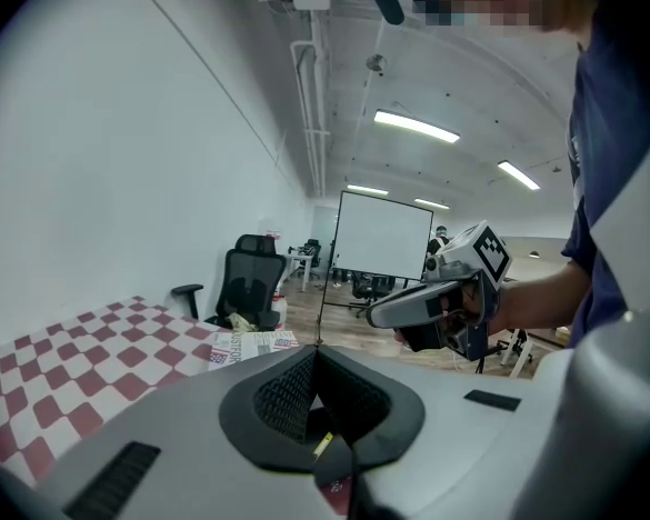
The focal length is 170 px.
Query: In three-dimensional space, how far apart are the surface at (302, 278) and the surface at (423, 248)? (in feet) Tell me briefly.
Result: Measured point to point, the surface at (302, 278) and the surface at (423, 248) are 10.2 feet apart.
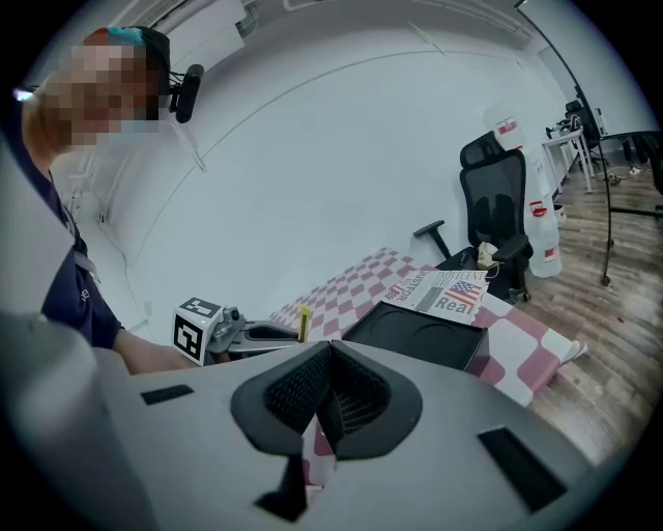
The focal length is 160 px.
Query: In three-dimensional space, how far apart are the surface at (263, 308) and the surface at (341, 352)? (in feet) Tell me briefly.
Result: Measured point to point, the surface at (263, 308) and the surface at (341, 352) are 4.0 feet apart.
